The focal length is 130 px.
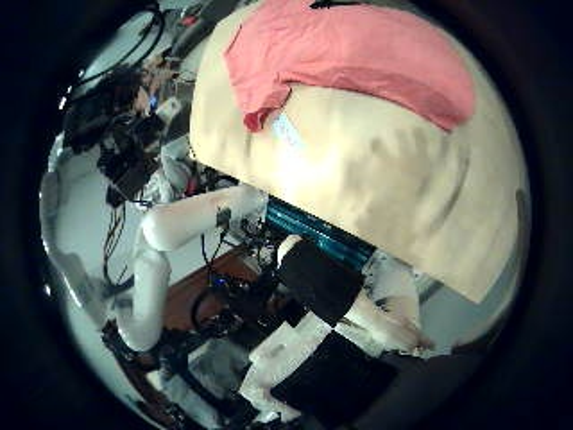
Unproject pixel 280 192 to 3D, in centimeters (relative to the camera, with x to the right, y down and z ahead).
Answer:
(-0.4, -4.6, 32.7)

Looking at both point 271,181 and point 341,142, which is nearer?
point 341,142

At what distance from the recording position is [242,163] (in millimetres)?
370

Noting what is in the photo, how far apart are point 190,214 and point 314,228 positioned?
0.305m

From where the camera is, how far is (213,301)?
125.5 cm

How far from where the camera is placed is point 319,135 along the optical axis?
8.95 inches

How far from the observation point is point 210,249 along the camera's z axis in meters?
1.676

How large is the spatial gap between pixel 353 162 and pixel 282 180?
16.1 cm

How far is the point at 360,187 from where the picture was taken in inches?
8.54

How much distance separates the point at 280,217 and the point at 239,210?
13.1cm

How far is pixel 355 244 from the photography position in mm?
307

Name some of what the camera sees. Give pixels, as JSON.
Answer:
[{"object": "shirt", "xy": [350, 58]}]

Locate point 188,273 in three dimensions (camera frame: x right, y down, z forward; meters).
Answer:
(-1.104, 0.733, 1.315)

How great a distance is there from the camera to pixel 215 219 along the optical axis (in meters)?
0.307

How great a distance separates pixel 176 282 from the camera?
1.156 meters

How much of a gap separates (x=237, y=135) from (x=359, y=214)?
0.370 metres

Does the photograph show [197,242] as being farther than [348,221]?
Yes

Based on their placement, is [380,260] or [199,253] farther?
[199,253]
